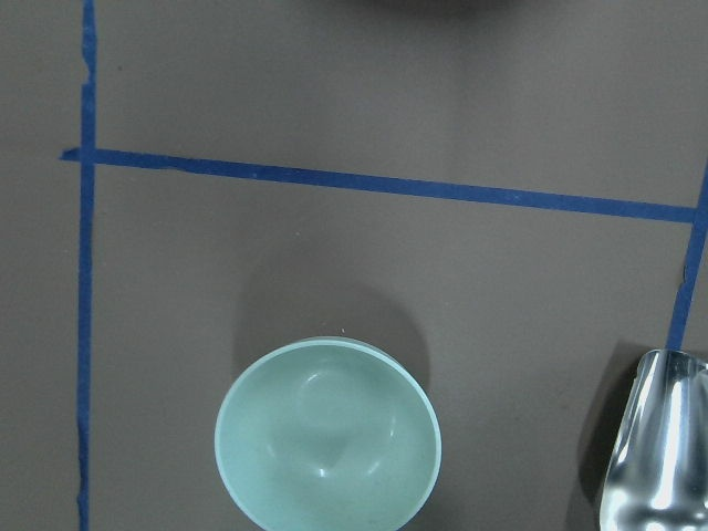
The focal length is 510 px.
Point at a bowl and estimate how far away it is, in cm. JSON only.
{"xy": [328, 443], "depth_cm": 35.6}
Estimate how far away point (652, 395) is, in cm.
33.0
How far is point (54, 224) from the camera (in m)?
0.347
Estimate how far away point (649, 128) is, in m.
0.316
